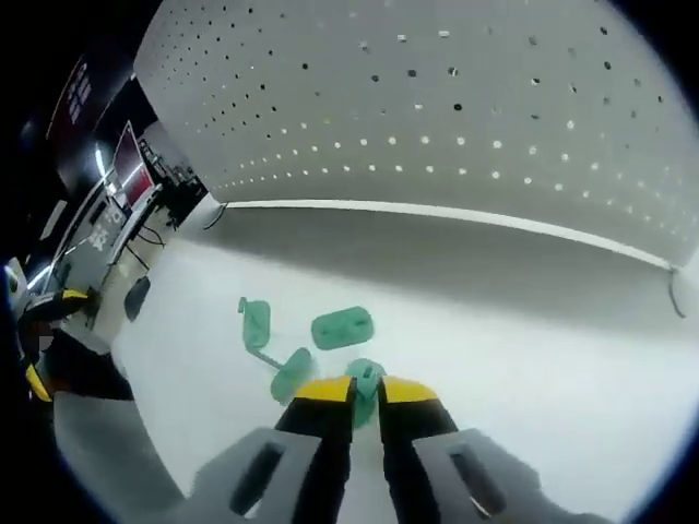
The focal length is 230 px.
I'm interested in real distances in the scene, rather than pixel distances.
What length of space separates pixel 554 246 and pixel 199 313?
371mm

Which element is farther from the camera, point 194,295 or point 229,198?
point 229,198

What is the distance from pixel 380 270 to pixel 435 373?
9.0 cm

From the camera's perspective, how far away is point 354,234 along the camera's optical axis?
0.712 ft

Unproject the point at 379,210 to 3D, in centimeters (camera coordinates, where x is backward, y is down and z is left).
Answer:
(-22.6, -5.8, -1.6)

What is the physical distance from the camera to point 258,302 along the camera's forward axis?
194mm

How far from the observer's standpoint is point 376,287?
17.5cm

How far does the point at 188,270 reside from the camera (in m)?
0.290

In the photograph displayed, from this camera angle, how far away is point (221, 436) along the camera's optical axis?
0.128 m

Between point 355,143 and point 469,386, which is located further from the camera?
point 355,143

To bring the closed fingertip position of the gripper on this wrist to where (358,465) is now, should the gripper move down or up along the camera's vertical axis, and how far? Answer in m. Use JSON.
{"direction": "down", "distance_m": 0.063}

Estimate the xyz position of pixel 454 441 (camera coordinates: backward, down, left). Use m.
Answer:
(-0.052, 0.053, -0.028)

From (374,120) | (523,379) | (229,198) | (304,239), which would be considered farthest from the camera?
(229,198)

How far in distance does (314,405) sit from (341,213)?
7.88 inches

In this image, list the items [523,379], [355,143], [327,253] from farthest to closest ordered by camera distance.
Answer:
[327,253] > [355,143] > [523,379]

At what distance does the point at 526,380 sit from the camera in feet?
0.335

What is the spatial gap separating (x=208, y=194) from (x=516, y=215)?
643 mm

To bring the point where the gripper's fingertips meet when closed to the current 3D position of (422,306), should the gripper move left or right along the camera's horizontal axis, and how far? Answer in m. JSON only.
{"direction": "right", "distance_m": 0.029}

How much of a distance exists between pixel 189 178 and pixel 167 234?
3.372 feet

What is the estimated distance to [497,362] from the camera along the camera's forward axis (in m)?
0.116

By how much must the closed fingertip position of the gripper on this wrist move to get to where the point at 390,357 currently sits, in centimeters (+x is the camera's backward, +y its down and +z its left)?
(-1.3, 0.2, -0.6)

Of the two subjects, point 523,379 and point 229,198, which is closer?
point 523,379

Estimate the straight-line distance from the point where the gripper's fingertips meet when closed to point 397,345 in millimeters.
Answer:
20

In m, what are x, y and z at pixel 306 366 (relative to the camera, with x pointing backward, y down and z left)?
(-0.147, 0.068, 0.040)

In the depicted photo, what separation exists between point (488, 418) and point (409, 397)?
0.064 m

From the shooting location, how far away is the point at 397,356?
0.140 metres

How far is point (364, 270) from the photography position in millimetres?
188
